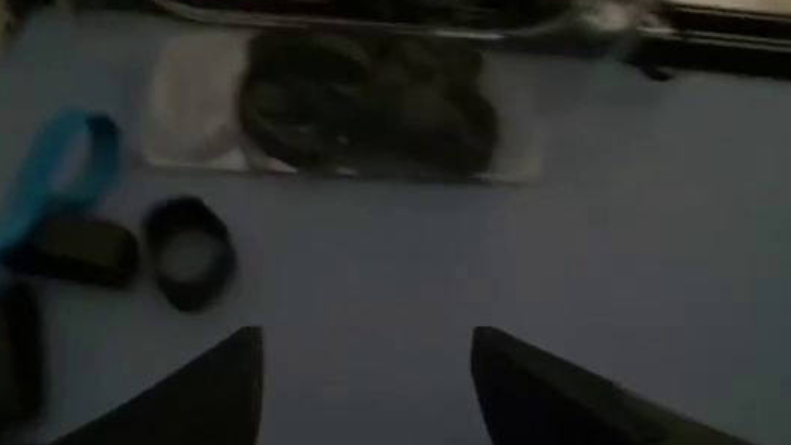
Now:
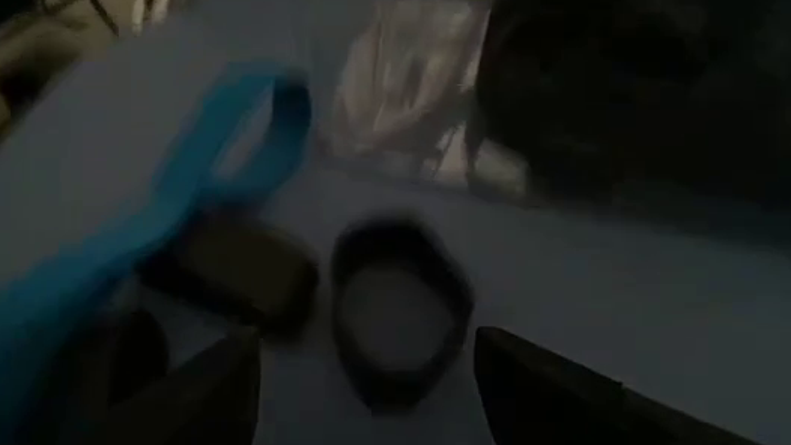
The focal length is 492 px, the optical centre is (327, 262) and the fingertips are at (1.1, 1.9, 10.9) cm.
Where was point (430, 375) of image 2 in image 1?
[215, 283]
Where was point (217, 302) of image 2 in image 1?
[68, 271]
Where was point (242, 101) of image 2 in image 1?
[62, 142]
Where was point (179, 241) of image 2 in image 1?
[34, 235]
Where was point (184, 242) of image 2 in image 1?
[38, 235]
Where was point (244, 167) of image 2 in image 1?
[75, 182]
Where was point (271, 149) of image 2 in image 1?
[94, 169]
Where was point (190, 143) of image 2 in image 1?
[33, 169]
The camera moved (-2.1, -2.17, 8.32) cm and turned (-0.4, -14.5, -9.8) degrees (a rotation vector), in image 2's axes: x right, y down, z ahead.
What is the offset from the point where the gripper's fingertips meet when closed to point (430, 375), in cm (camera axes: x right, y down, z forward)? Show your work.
In image 1: (215, 283)
Lens distortion: small
Corrected for the turn = (215, 283) rotated by (0.4, 14.5, 9.8) degrees = (339, 271)
Shift in y = 271 - 375 = -104 px
Pixels from centre = 271 - 262 = 9 px
Depth = (focal length * move down - pixels from centre * move ahead) / shift = (492 * (-2.17) - 9 * 8.32) / (-104) = (-1067.64 - 74.88) / (-104) = -1142.52 / (-104) = 11.0 cm
Right of the camera = (x - centre x) * depth / focal length = (430 - 327) * 11.0 / 492 = 2.3 cm
Down from the camera = (y - centre y) * depth / focal length = (375 - 262) * 11.0 / 492 = 2.5 cm
From the fingertips = (right, down, depth) - fingertips = (2.3, 2.5, 11.0) - (1.1, 1.9, 10.9) = (1.2, 0.6, 0.1) cm
Between the fingers? yes
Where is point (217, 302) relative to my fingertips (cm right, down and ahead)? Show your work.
In image 1: (68, 271)
Lens distortion: small
Corrected for the turn = (68, 271) rotated by (0.4, 14.5, 9.8) degrees = (213, 237)
Shift in y = 237 - 302 = -65 px
Pixels from centre = 237 - 262 = -25 px
Depth = (focal length * move down - pixels from centre * move ahead) / shift = (492 * (-2.17) - (-25) * 8.32) / (-65) = (-1067.64 - (-208)) / (-65) = -859.64 / (-65) = 13.2 cm
Right of the camera = (x - centre x) * depth / focal length = (217 - 327) * 13.2 / 492 = -3.0 cm
Down from the camera = (y - centre y) * depth / focal length = (302 - 262) * 13.2 / 492 = 1.1 cm
From the fingertips = (right, down, depth) - fingertips = (-3.0, 1.1, 13.2) - (1.1, 1.9, 10.9) = (-4.1, -0.8, 2.3) cm
Between the fingers? no
